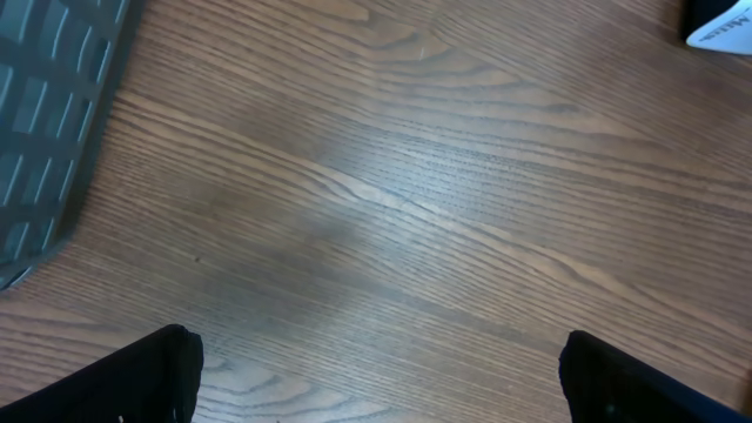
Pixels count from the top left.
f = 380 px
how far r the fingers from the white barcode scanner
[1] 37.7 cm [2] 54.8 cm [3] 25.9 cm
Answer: [1] 37.7 cm
